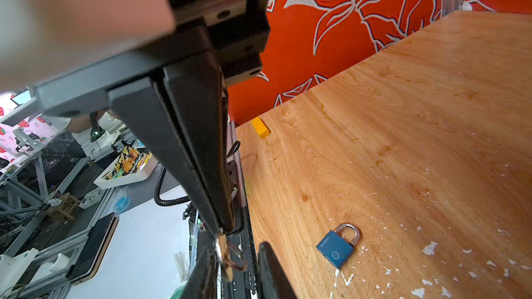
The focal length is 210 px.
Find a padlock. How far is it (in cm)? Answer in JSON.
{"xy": [334, 248], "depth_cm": 29.6}
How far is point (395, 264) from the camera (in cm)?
26.2
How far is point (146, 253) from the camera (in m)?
0.479
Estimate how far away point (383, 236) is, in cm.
28.9
